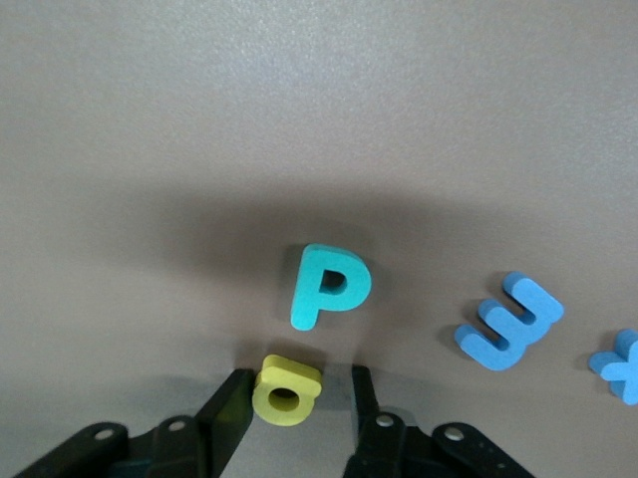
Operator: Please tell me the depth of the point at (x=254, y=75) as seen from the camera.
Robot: 12.3 cm
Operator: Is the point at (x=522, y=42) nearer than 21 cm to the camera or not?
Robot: Yes
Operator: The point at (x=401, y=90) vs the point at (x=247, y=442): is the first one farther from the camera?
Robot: No
